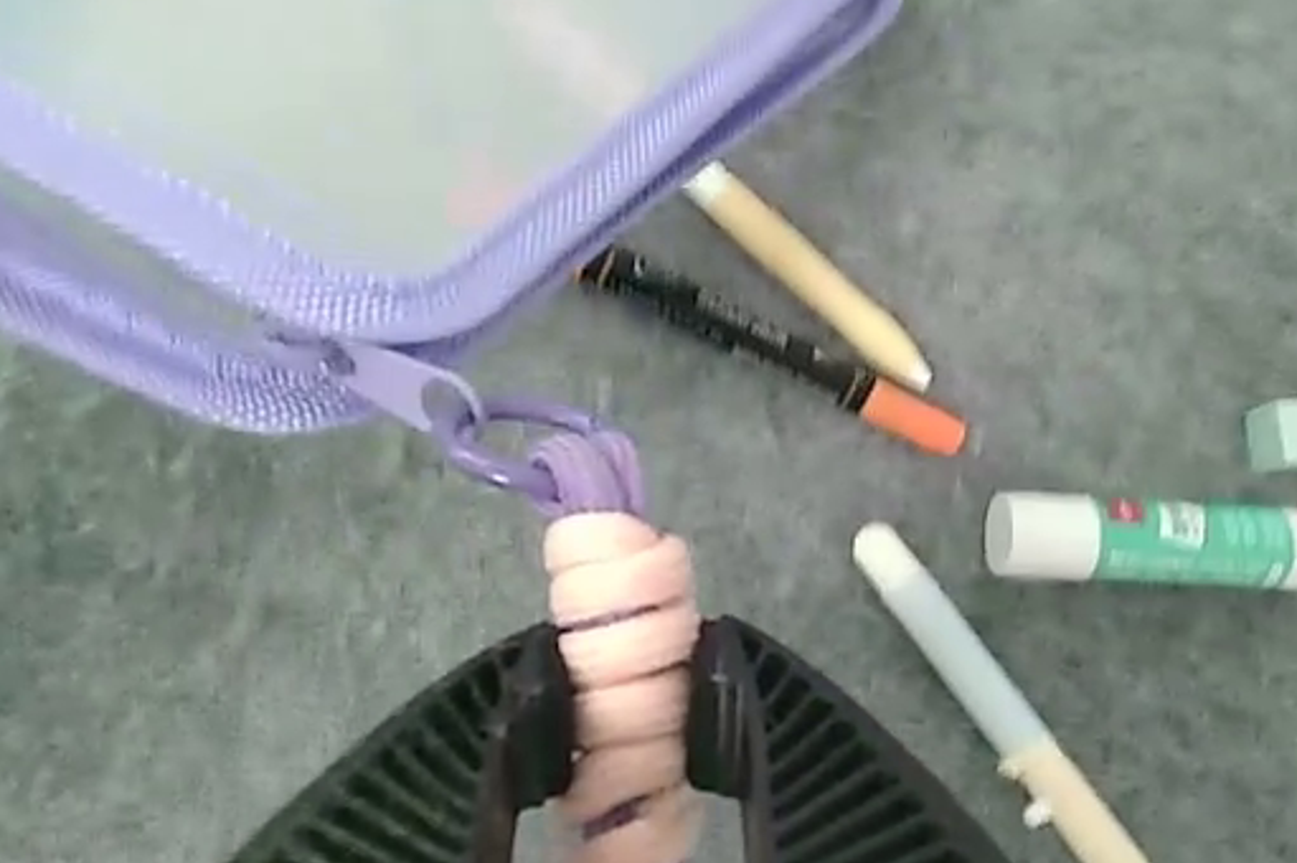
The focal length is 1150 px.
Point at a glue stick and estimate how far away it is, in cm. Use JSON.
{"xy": [1161, 539], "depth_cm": 26.1}
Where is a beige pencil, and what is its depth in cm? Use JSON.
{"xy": [805, 277], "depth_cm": 27.6}
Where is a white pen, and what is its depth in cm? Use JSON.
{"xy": [1046, 762], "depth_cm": 26.0}
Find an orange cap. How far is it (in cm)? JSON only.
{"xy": [915, 417], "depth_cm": 27.3}
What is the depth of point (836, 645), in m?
0.272
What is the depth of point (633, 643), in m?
0.127
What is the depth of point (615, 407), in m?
0.277
